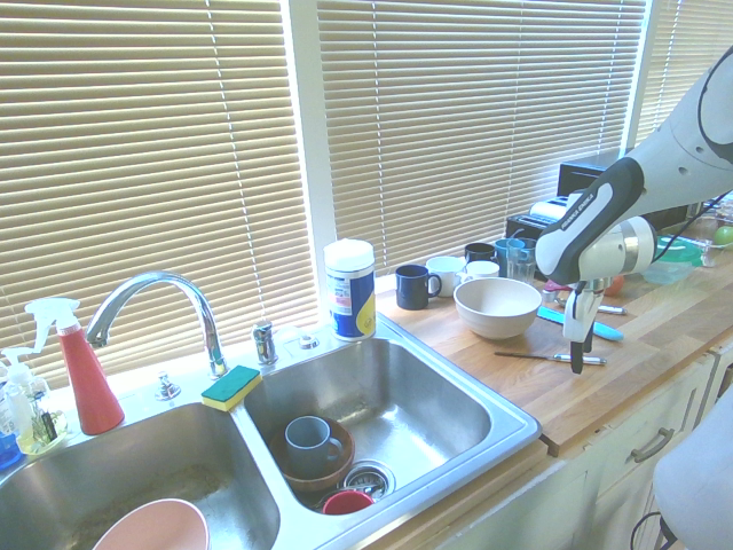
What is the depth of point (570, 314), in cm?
77.7
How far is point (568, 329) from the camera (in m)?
0.785
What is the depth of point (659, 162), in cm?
51.3
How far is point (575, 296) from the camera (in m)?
0.766
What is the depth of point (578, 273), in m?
0.683
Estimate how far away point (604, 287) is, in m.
0.796
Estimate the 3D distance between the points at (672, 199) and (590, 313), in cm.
32.6
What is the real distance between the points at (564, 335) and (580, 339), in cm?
2.6
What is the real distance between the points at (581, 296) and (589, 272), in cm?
12.1
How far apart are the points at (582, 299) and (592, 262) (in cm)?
12.5
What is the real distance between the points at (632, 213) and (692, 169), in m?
0.085
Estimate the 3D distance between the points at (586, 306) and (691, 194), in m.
0.298
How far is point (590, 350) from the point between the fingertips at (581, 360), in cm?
4.1
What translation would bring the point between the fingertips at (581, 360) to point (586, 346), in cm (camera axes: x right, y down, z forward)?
2.4, -2.3, 2.5
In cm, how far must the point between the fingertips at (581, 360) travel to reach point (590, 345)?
4.3
